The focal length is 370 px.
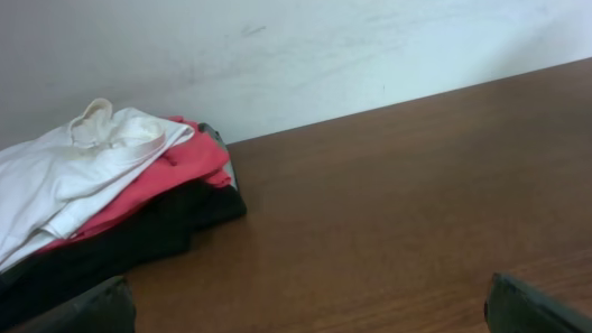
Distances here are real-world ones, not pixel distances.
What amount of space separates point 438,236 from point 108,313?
0.304 metres

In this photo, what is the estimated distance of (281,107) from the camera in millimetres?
619

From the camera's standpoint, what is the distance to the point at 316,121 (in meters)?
0.634

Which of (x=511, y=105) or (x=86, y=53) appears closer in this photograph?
(x=511, y=105)

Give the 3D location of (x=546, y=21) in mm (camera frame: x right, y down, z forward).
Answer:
(405, -234, 563)

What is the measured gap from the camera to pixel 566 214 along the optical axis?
314 millimetres

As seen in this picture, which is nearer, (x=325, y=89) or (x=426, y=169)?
(x=426, y=169)

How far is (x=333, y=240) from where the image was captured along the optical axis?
36.4cm

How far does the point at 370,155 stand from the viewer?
49.2cm

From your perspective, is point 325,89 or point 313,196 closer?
point 313,196

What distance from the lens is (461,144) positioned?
1.501 ft

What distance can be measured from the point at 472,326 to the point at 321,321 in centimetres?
11.1

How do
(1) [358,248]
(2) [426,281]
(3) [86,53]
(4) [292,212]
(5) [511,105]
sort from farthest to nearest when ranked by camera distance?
(3) [86,53] > (5) [511,105] > (4) [292,212] > (1) [358,248] > (2) [426,281]

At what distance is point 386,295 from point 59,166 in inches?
13.40

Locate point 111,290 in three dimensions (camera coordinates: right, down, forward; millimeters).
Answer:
(-44, 30, 88)

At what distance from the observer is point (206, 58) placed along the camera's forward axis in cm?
57.7

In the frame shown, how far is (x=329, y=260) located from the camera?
0.342m

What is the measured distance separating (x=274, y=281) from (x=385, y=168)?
0.204 meters

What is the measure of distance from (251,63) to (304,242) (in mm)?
331

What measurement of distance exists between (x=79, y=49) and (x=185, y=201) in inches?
13.61

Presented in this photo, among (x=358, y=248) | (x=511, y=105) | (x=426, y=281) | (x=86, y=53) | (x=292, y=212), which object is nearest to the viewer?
(x=426, y=281)

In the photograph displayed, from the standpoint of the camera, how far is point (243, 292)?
33.5 centimetres

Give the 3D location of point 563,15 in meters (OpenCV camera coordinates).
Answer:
(0.430, -0.243, 0.558)
